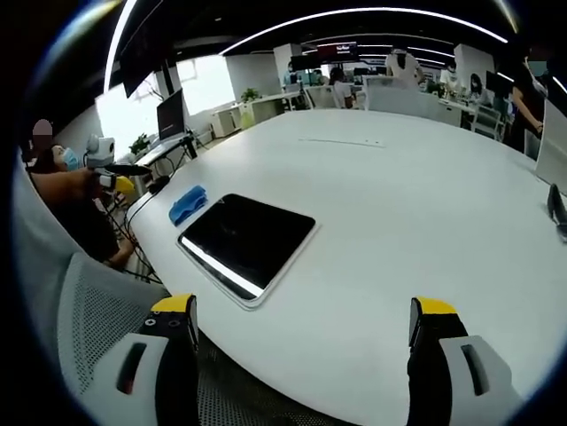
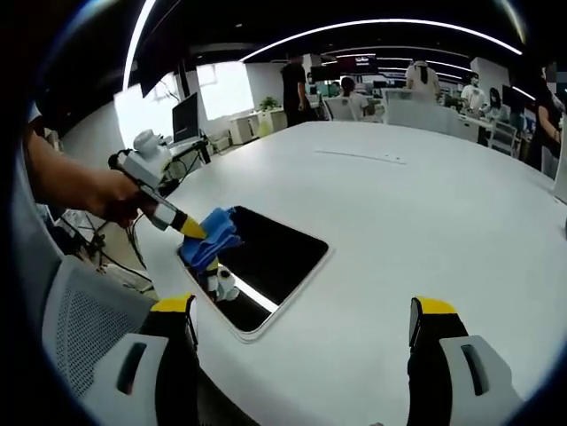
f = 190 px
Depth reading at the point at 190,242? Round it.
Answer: 27 centimeters.
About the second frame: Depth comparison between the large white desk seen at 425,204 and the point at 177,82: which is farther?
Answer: The point at 177,82.
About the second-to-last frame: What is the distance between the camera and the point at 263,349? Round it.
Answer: 16 centimeters.
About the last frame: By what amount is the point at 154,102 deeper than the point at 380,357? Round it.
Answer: 261 centimeters.
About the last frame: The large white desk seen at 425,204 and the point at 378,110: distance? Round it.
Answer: 242 centimeters.
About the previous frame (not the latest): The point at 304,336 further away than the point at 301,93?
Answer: No.
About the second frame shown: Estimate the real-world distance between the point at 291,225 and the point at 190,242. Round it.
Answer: 17 centimeters.
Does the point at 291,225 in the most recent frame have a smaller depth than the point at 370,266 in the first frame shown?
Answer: No.
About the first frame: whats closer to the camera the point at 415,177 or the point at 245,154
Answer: The point at 415,177.
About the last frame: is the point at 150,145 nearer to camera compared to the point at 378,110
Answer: Yes.
